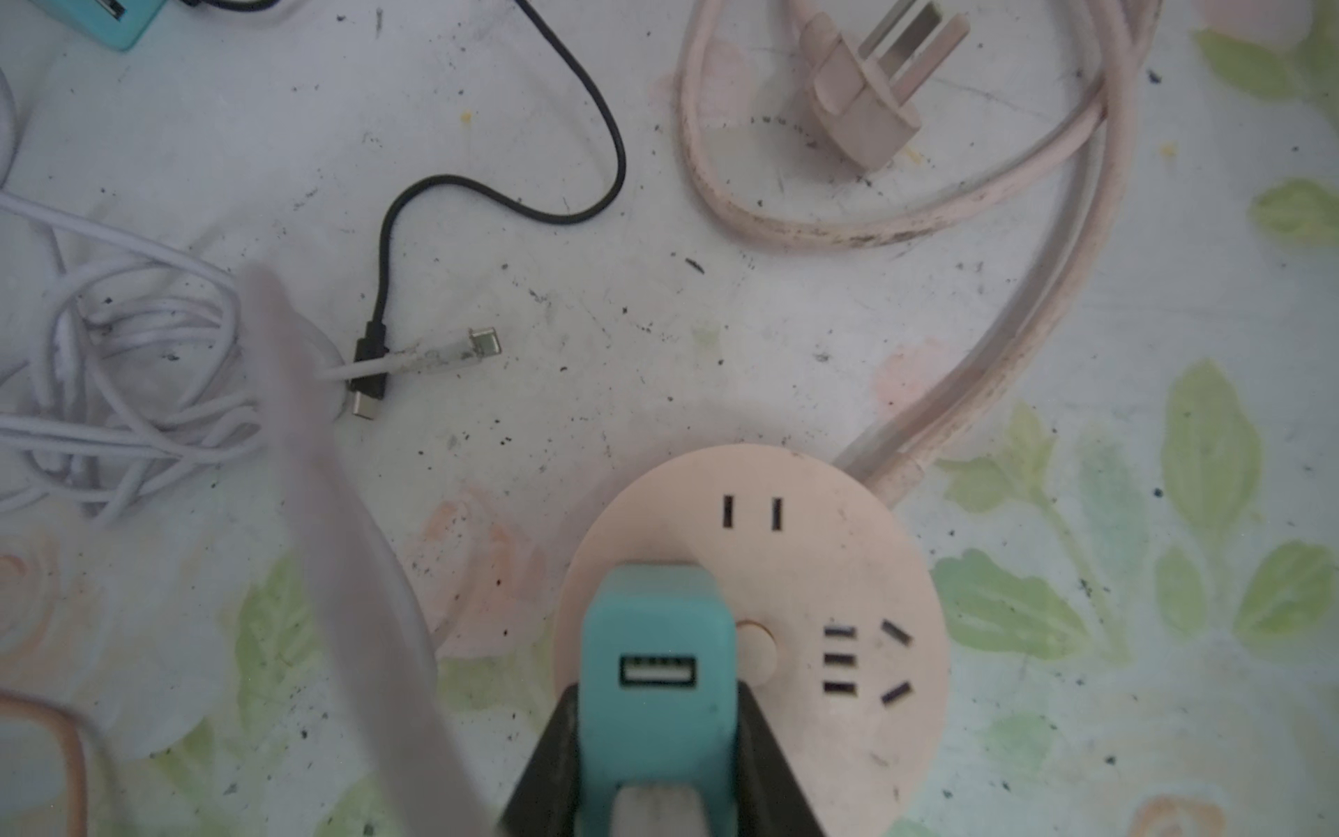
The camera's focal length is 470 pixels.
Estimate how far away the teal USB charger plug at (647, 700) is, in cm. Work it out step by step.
Actual size: about 2.5 cm
Opposite edges: (579, 700), (737, 700)
Size in the image = 737 - 579 = 158 px
Distance from the camera = focal length * actual size / size in the image = 470 * 2.5 / 158 = 7.4 cm
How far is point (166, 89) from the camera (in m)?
0.17
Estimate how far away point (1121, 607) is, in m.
0.15
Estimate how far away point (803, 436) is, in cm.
15.2
